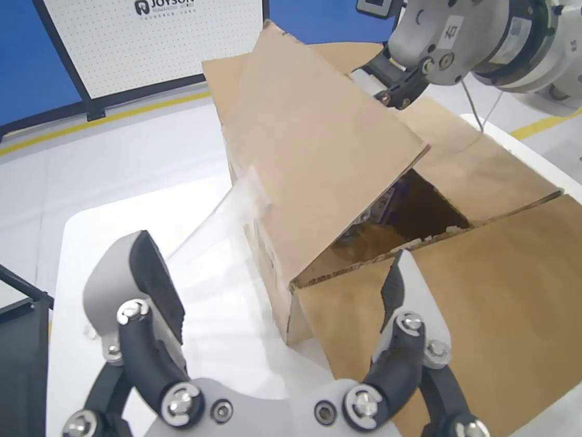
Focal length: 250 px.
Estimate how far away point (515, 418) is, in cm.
12.0
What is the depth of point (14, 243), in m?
1.194
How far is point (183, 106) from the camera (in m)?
1.980
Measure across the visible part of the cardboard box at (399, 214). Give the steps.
Real span ~ 34.1 cm
Opposite edges: (300, 340), (470, 127)
Span in pixels = sqrt((470 - 300)**2 + (340 - 127)**2) = 273 px
